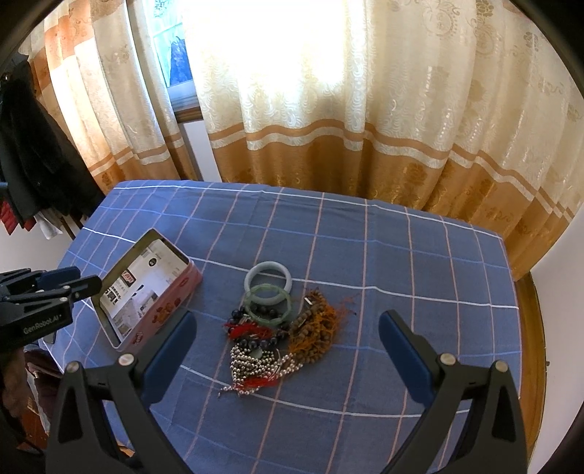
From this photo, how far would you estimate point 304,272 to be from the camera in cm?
34.9

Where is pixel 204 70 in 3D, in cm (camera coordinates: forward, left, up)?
(50.3, 25.5, 56.1)

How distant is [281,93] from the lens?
0.550 metres

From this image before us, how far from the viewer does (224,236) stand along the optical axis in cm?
40.8

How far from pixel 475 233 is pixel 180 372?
0.615 m

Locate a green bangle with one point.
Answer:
(268, 305)

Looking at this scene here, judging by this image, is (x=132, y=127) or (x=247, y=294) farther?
(x=132, y=127)

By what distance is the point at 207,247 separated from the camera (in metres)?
0.396

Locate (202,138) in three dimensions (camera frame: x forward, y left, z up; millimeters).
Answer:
(841, 361, 483)

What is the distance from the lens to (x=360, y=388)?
0.235m

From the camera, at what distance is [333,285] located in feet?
1.083

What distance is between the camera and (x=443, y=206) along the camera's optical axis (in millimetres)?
739

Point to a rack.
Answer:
(33, 157)

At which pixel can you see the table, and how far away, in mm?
(402, 255), 348 mm

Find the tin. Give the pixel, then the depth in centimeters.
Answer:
(146, 292), 34.6 centimeters

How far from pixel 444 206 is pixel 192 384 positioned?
0.989m

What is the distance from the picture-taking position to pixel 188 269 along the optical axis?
320mm

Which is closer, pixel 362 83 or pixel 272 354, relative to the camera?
pixel 272 354

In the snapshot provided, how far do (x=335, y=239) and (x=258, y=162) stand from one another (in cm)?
48.4

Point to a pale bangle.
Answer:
[268, 275]

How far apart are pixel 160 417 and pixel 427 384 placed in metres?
0.344
